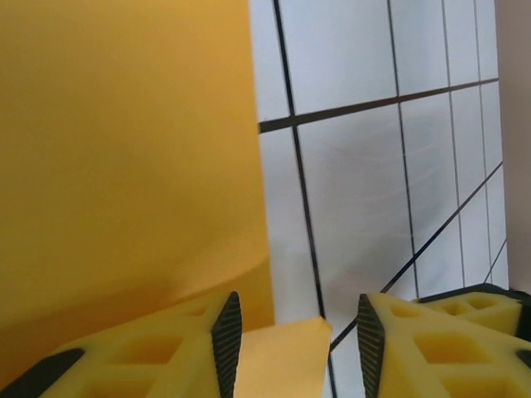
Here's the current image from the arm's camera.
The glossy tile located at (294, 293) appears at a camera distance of 0.145 m.
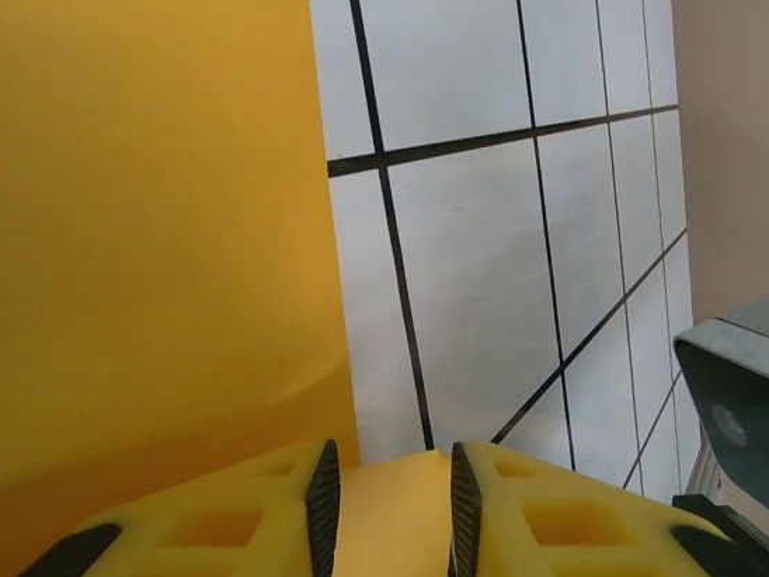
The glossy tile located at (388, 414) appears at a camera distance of 0.145 m.
